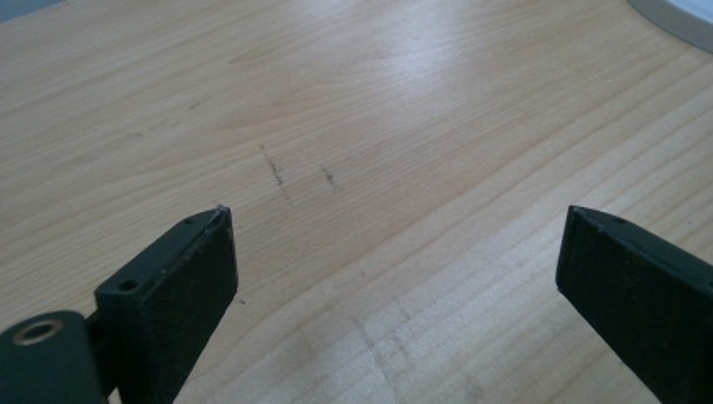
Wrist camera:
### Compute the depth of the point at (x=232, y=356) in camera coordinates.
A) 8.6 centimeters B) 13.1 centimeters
B) 13.1 centimeters

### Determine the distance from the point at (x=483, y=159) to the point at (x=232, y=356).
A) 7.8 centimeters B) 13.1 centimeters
B) 13.1 centimeters

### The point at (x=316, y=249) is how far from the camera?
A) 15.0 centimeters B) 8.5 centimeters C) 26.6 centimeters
A) 15.0 centimeters

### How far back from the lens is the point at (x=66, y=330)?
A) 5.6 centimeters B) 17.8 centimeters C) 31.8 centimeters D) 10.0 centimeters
A) 5.6 centimeters

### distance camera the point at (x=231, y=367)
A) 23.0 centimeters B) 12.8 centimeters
B) 12.8 centimeters

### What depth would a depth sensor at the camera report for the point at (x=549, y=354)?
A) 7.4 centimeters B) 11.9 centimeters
B) 11.9 centimeters

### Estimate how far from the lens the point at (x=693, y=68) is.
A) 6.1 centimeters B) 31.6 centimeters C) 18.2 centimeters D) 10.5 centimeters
C) 18.2 centimeters

